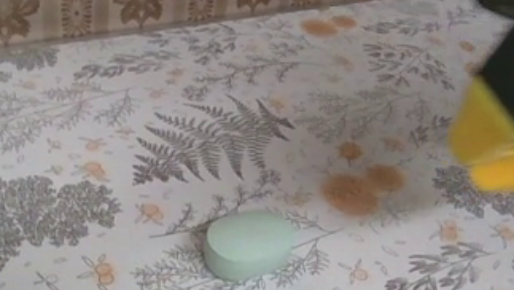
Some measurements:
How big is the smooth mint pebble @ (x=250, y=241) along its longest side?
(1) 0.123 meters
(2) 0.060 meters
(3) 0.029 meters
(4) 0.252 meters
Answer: 2
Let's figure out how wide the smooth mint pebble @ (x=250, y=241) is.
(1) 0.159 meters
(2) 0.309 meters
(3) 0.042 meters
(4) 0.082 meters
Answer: 3
